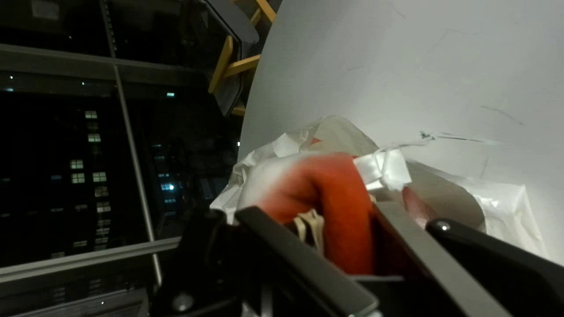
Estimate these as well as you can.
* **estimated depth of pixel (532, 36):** 22.3 cm.
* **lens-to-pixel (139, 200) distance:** 185.1 cm.
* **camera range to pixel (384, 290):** 8.0 cm.
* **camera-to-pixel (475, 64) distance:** 25.4 cm.
